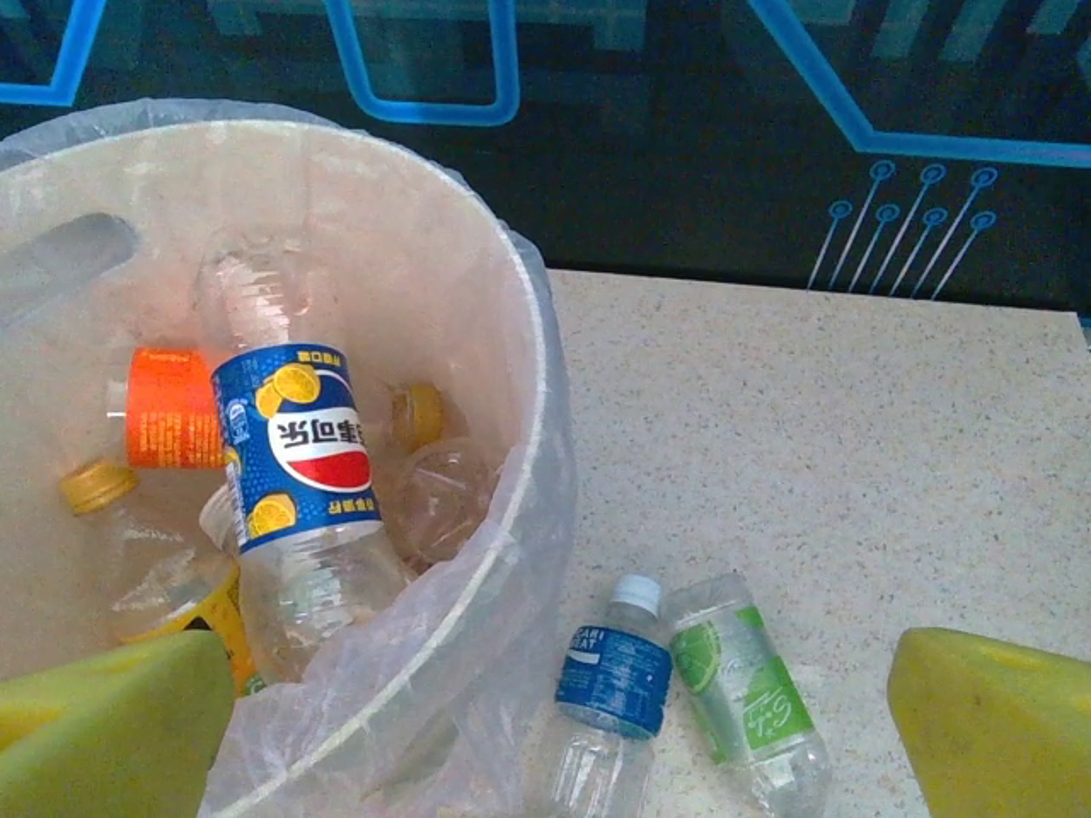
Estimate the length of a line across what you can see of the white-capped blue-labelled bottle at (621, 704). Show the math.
True span: about 5.9 cm
Opposite edges: (558, 689), (661, 714)
Span in the image = sqrt((661 - 558)^2 + (714 - 689)^2) = 106 px
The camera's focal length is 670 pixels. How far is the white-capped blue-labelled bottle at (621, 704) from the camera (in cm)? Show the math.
Distance = focal length * true span / span in the image = 670 * 5.9 / 106 = 37.3 cm
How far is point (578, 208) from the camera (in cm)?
57.3
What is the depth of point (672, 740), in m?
0.412
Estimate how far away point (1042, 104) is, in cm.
44.3
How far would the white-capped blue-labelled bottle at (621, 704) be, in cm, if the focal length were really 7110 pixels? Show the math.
Distance = focal length * true span / span in the image = 7110 * 5.9 / 106 = 395.7 cm
